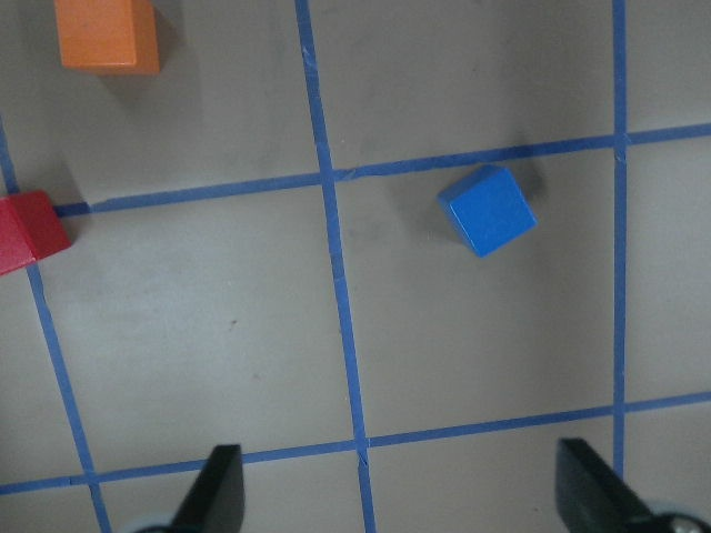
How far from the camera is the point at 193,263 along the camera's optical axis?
16.69 inches

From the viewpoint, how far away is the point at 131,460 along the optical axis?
1.520ft

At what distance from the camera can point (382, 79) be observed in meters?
0.396

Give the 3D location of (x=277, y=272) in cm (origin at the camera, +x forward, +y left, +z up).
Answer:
(42.9, 6.7, -0.5)

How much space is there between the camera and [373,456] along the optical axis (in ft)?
1.552

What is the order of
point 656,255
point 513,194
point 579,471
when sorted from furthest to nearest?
point 656,255
point 513,194
point 579,471

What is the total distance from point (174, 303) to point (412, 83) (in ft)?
0.859

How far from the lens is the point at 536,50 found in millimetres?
396

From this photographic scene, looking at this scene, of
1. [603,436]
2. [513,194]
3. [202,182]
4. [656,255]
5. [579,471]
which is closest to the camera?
[579,471]

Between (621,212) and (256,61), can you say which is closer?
(256,61)

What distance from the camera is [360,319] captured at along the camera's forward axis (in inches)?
17.38

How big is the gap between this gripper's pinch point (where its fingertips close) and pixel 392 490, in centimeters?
35.6

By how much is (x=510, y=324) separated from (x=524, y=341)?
21mm

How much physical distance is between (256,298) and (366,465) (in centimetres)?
18.7

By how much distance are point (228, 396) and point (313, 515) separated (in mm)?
144

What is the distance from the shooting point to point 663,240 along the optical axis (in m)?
0.436

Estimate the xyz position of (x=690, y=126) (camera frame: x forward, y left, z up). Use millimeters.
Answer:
(414, -268, 113)

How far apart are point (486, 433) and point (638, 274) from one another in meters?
0.193

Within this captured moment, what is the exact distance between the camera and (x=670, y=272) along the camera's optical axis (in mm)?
443

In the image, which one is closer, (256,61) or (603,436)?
(256,61)

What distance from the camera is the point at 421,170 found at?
0.414 metres

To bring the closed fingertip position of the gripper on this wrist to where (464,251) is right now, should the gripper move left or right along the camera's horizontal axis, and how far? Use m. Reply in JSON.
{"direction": "right", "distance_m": 0.078}

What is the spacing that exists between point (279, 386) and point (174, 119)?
0.237 meters

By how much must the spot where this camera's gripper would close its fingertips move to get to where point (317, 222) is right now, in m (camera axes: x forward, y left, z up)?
(0.260, 0.045, 0.093)

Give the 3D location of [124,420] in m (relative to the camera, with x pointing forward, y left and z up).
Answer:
(0.454, 0.205, -0.135)

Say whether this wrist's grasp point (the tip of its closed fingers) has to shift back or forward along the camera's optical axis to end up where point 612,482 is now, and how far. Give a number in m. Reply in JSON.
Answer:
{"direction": "back", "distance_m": 0.042}
